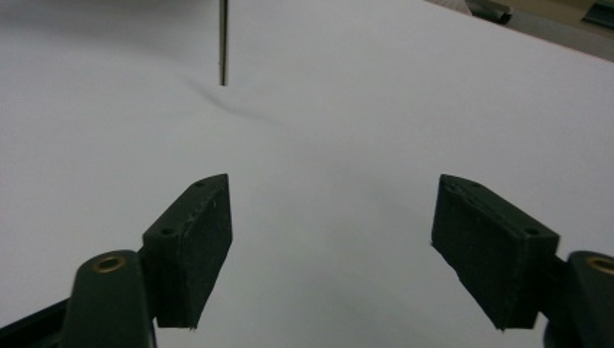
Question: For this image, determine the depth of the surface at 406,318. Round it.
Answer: around 6 inches

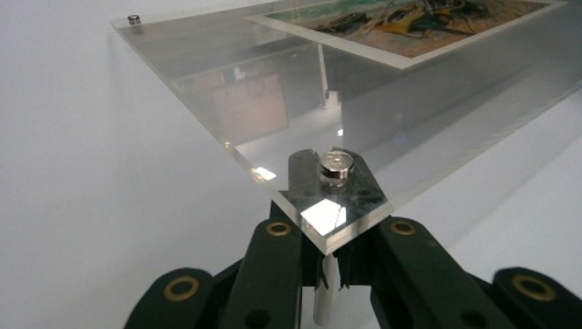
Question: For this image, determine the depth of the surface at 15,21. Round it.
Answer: around 9 inches

